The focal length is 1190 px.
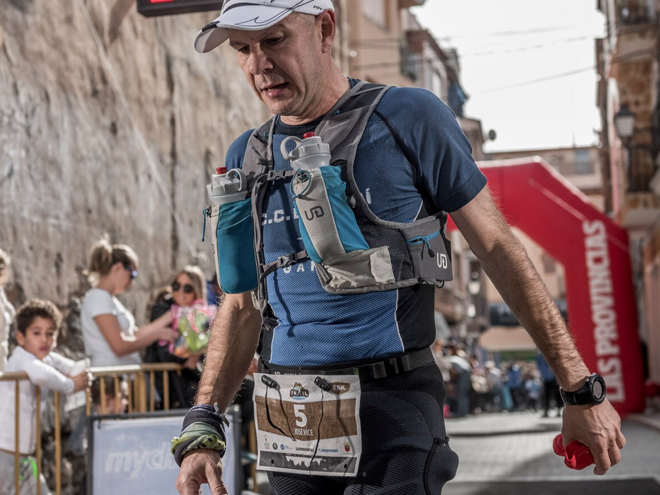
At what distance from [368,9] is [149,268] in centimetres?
3047

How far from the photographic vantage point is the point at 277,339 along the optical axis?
2709mm

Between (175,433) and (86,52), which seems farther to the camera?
(86,52)

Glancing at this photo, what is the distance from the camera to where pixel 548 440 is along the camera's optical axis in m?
18.6

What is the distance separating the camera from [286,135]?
9.25ft

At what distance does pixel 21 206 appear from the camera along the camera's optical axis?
380 inches

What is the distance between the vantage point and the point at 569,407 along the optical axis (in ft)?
8.40

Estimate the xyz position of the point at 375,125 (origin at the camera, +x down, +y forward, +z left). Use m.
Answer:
(-0.28, 2.70, -0.10)

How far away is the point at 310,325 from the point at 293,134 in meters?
0.47

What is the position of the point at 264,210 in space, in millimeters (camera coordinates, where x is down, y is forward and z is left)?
(-86, 2772, 153)

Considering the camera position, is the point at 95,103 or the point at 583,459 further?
the point at 95,103

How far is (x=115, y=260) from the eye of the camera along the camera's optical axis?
7.97 metres

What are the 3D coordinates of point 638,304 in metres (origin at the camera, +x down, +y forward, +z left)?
(1.84, 39.07, -10.06)

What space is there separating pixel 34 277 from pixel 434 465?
7.76m

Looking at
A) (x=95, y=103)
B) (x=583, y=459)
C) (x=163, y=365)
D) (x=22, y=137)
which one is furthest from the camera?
(x=95, y=103)

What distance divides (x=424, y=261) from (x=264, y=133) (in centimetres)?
52

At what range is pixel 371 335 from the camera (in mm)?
2596

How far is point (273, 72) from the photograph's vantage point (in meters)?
2.71

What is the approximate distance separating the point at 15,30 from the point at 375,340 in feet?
25.8

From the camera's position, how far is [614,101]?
3440 cm

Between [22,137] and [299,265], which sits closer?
[299,265]

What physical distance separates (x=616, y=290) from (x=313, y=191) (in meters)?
20.3

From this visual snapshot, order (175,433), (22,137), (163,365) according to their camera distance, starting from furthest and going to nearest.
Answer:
(22,137) > (163,365) > (175,433)
